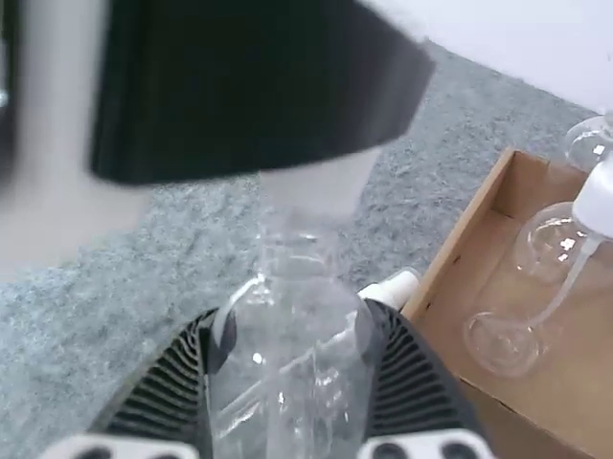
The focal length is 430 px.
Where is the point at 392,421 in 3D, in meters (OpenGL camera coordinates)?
(0.015, -0.038, -0.086)

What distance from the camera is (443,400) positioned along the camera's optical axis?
0.087m

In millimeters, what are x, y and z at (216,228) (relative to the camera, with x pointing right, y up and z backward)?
(-62, 2, -274)

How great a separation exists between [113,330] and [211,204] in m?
0.097

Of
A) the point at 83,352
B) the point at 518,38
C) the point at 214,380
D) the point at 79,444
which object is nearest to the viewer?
the point at 79,444

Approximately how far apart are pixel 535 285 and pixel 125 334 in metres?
0.238

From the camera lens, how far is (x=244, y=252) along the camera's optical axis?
26.3 centimetres

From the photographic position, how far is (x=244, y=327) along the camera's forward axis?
111 millimetres

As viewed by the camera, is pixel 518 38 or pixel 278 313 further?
pixel 518 38

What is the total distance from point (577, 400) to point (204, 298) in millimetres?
204

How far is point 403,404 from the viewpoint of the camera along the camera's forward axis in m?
0.089

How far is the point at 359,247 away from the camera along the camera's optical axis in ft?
0.890

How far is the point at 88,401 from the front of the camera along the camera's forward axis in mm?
210

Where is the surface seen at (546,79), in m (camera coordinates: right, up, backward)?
(0.227, 0.148, -0.425)

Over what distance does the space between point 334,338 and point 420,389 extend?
0.089ft

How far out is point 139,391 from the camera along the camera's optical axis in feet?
0.290

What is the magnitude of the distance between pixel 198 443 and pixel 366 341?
4.8 cm

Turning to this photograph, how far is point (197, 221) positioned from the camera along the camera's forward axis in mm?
277

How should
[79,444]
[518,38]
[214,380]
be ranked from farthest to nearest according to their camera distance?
[518,38] → [214,380] → [79,444]

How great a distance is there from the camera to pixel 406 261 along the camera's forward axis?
26.5 cm

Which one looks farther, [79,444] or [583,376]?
[583,376]

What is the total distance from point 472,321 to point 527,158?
0.108 metres

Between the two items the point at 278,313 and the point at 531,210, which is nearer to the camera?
the point at 278,313
